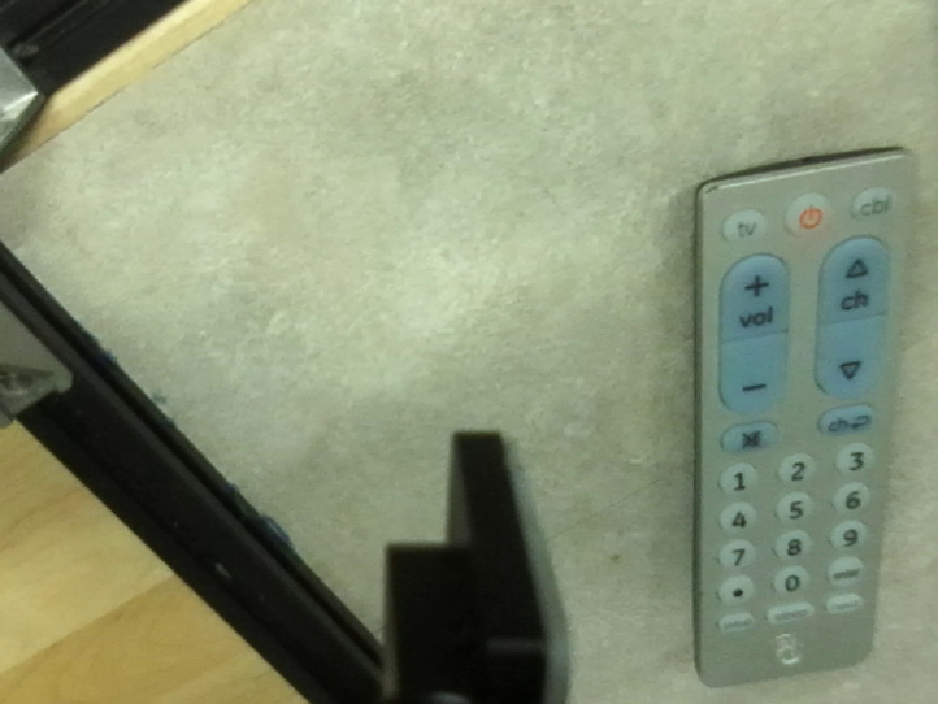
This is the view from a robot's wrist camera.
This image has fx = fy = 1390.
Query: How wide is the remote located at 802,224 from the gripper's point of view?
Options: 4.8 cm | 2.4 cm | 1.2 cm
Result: 4.8 cm
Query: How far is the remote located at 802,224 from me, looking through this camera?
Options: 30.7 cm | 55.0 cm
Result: 30.7 cm
